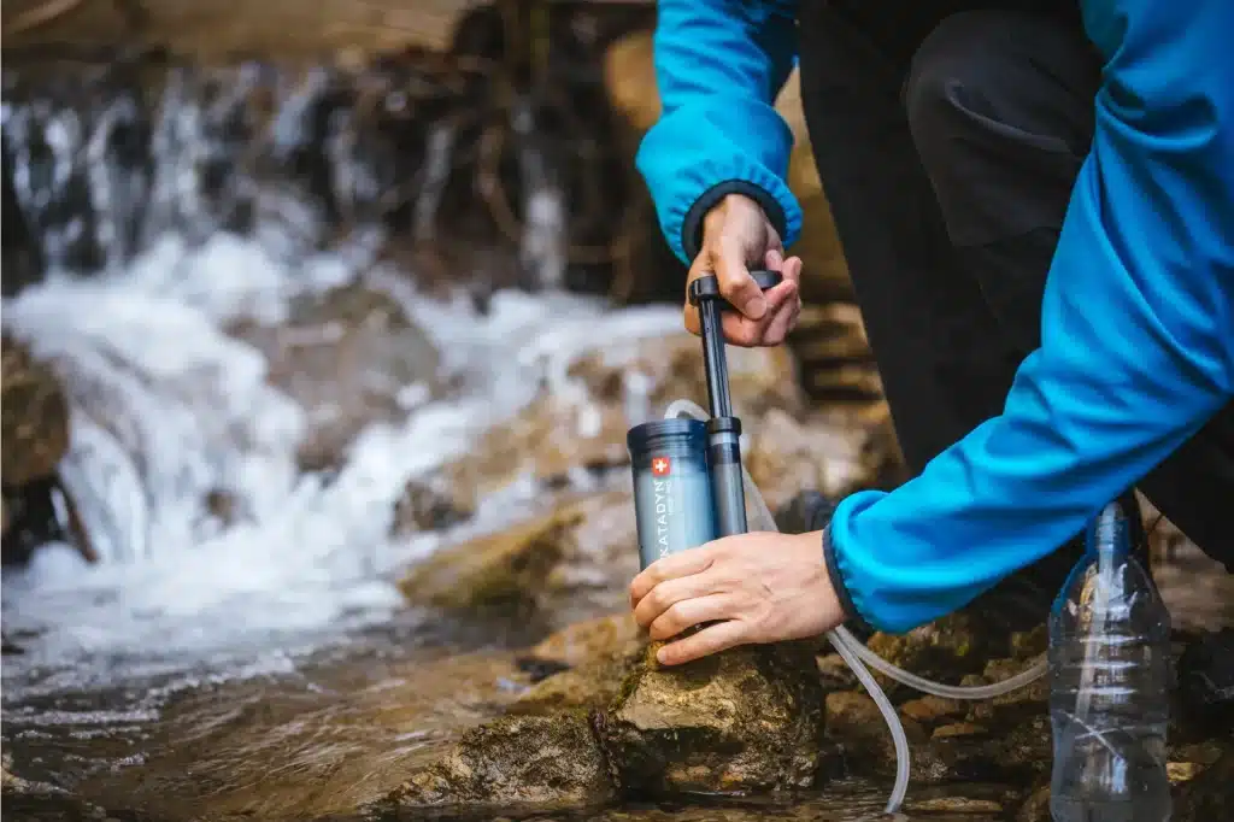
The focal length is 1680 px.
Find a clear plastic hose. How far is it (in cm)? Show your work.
Location: (868, 656)
Opposite edges: (668, 407), (909, 767)
Apparent span = √((909 − 668)² + (767 − 407)²) = 433 px
Physical span ≈ 35.0 cm
Distance from the camera = focal length × physical span ÷ apparent span = 1680 × 35.0 ÷ 433 = 135.8 cm
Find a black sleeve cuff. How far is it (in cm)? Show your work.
Location: (841, 586)
Opposite edges: (823, 528), (859, 632)
Apparent span = √((859 − 823)² + (632 − 528)²) = 110 px
Physical span ≈ 8.0 cm
Distance from the camera = focal length × physical span ÷ apparent span = 1680 × 8.0 ÷ 110 = 122.2 cm
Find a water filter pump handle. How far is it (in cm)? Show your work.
Location: (723, 401)
Opposite edges: (714, 275), (728, 534)
Apparent span = √((728 − 714)² + (534 − 275)²) = 259 px
Physical span ≈ 20.7 cm
Distance from the camera = focal length × physical span ÷ apparent span = 1680 × 20.7 ÷ 259 = 134.3 cm
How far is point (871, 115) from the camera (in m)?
1.57
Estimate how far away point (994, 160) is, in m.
1.28
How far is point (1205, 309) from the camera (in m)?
1.11
